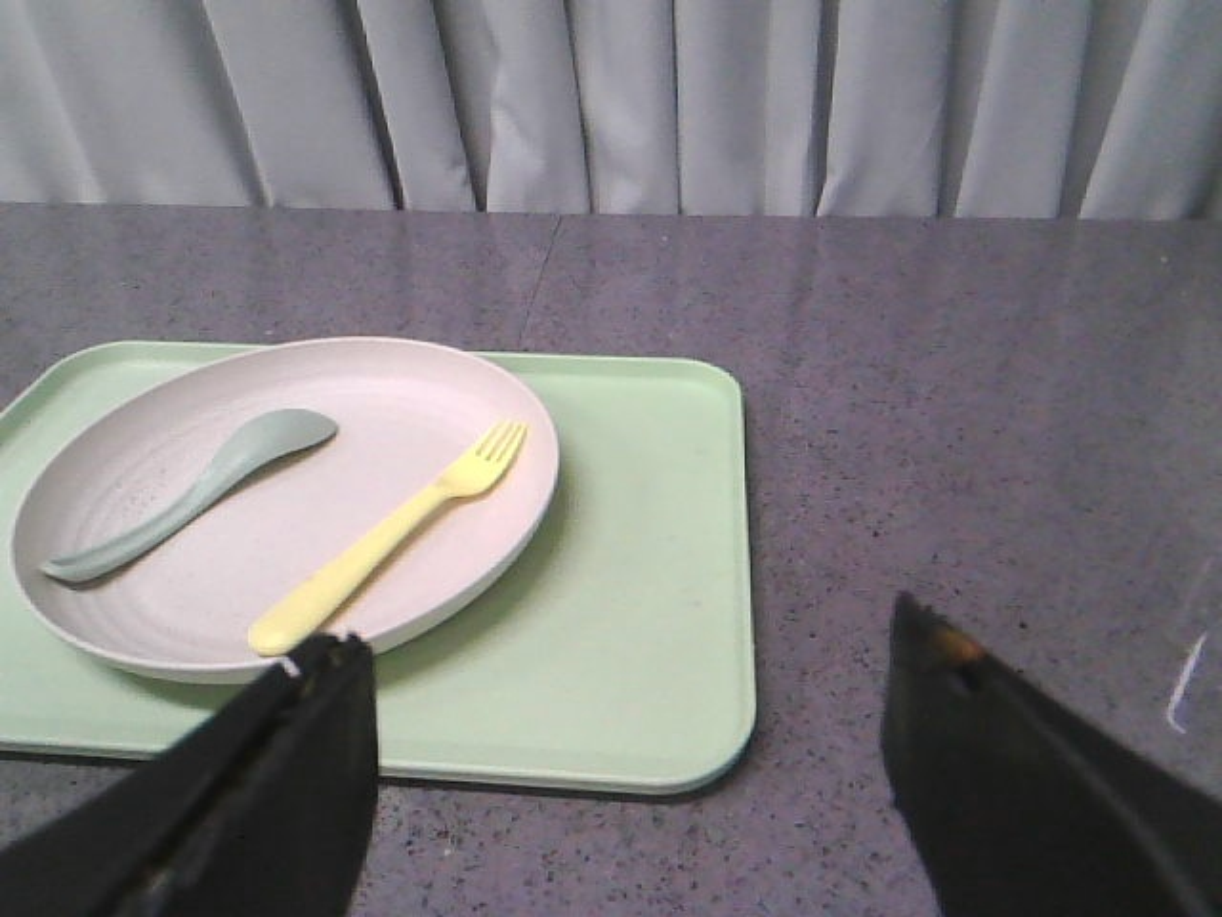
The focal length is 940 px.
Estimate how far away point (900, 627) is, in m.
0.11
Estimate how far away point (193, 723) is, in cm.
33.9
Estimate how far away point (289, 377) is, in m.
0.50
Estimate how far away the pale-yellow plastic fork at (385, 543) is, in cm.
41.6
